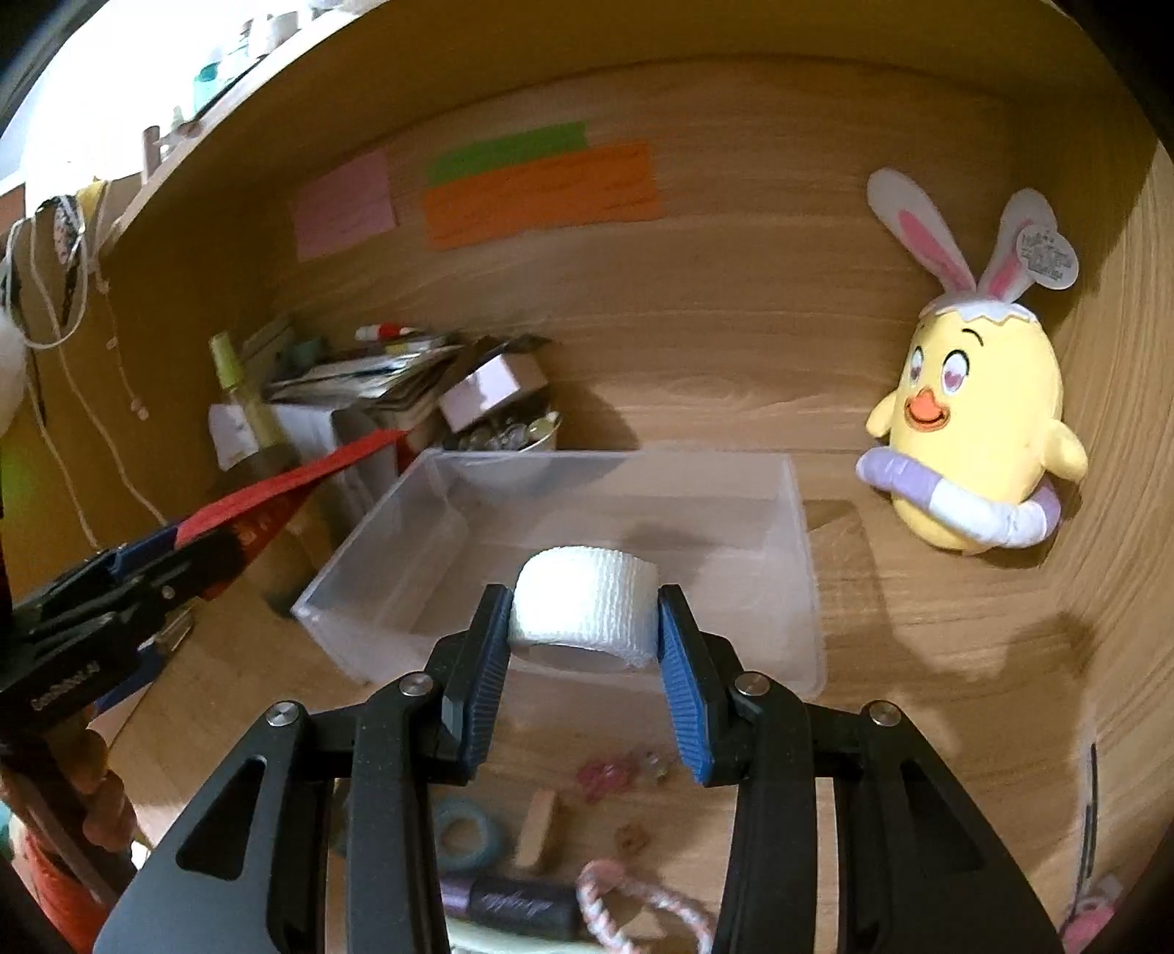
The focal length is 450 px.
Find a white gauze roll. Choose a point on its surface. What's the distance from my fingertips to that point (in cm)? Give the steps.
Where the fingertips would meet: at (583, 611), depth ~ 12.9 cm
White gauze roll: at (584, 605), depth ~ 10.1 cm
Ahead = object depth - fingertip depth = 10.1 - 12.9 = -2.8 cm
Right of the fingertips ~ 0.0 cm
Down from the fingertips ~ -0.9 cm
Straight-line distance = sqrt(ahead**2 + right**2 + down**2) = sqrt((-2.8)**2 + 0.0**2 + (-0.9)**2) = 2.9 cm
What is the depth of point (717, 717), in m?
0.07
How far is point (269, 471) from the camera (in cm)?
26.8
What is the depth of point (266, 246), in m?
0.39
